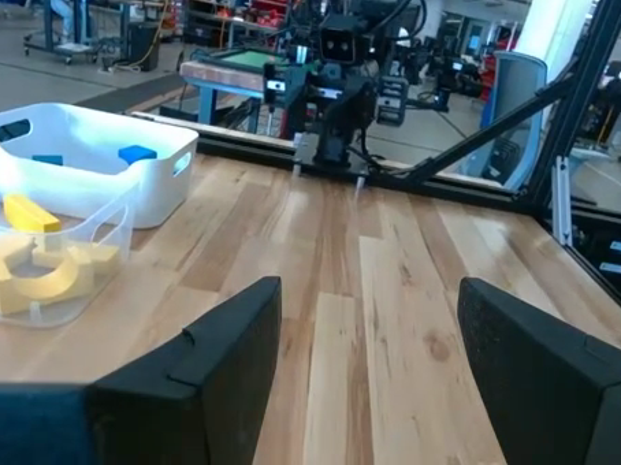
Please find the distance between the yellow block at pixel (29, 219) and the gripper's fingertips. [millimeters] No need to be exact. Just the number. 380
